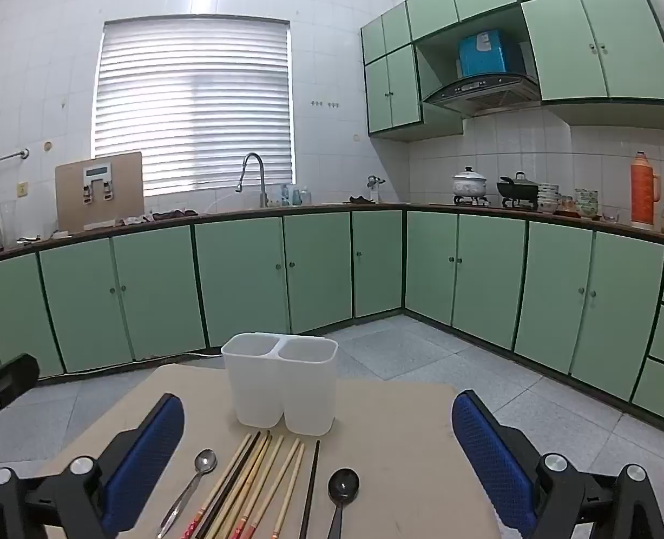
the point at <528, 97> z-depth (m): 1.556
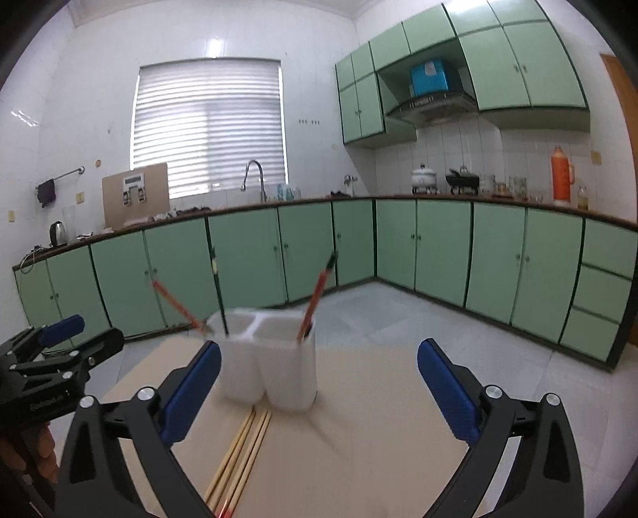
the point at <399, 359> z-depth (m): 0.389
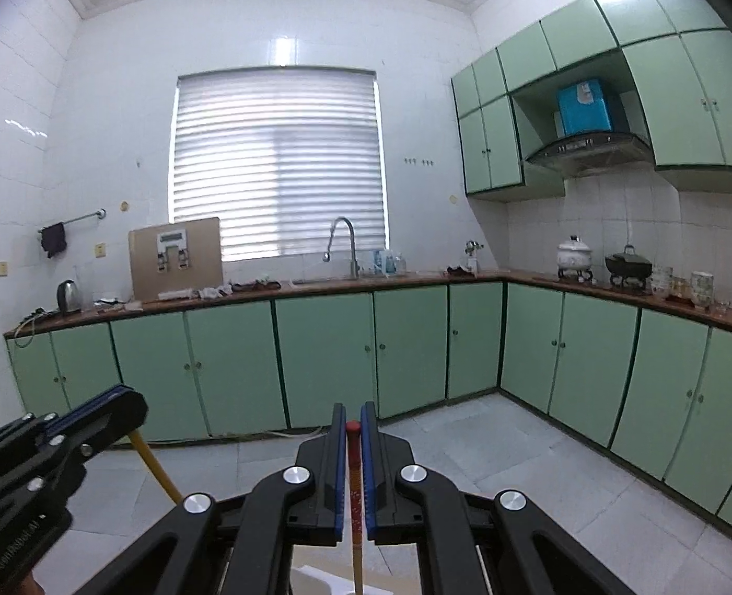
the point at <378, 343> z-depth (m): 1.611
